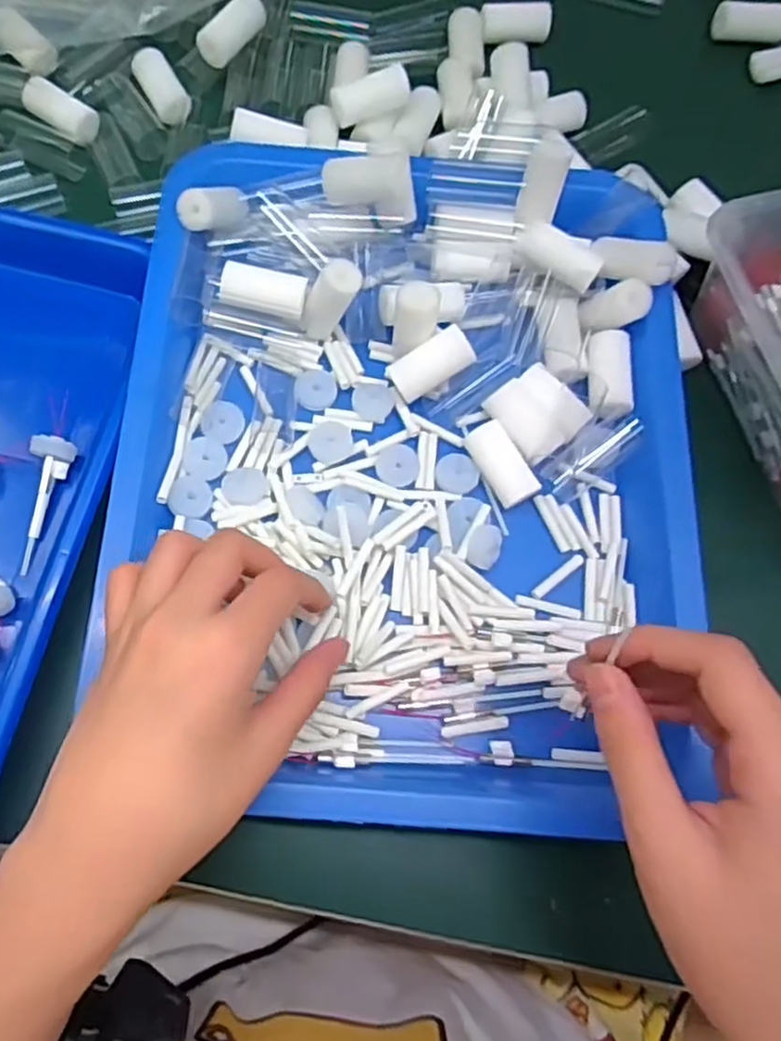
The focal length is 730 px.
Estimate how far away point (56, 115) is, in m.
0.410
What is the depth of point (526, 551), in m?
0.324
